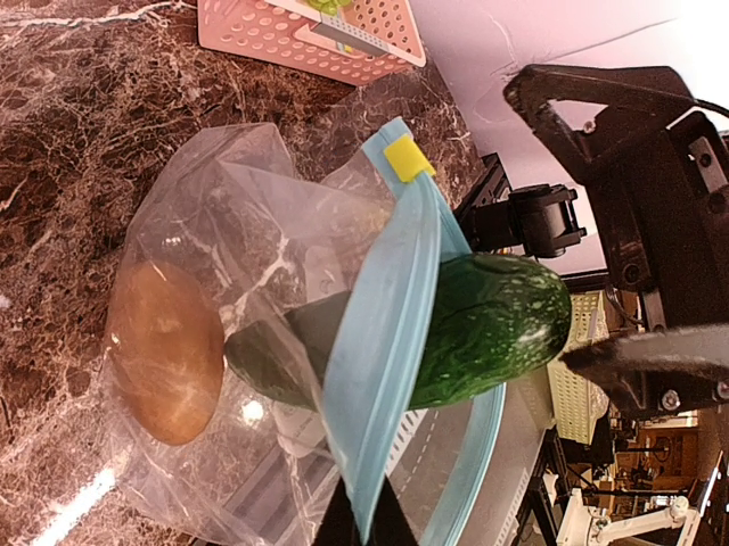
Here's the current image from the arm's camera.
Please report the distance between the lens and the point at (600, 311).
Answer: about 67.2 cm
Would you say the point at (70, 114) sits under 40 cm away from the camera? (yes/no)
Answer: yes
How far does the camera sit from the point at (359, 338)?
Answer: about 8.5 cm
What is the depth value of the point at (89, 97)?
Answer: about 19.4 cm
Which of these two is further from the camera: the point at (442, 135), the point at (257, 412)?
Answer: the point at (442, 135)
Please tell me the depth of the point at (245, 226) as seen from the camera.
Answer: about 26.1 cm
